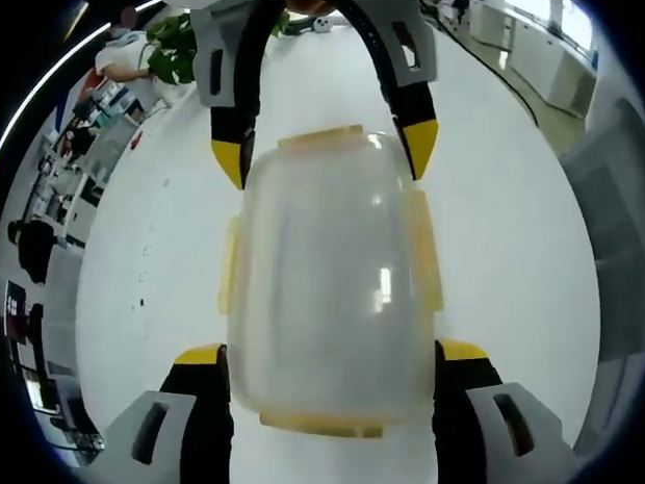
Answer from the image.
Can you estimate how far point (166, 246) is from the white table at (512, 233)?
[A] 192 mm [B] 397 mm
B
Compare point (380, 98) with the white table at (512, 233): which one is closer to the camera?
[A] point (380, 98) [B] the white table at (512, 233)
B
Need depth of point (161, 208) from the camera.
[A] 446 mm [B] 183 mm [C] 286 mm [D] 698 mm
C
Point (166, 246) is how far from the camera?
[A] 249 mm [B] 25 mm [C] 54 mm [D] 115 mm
A
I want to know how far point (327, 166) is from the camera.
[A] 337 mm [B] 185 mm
B
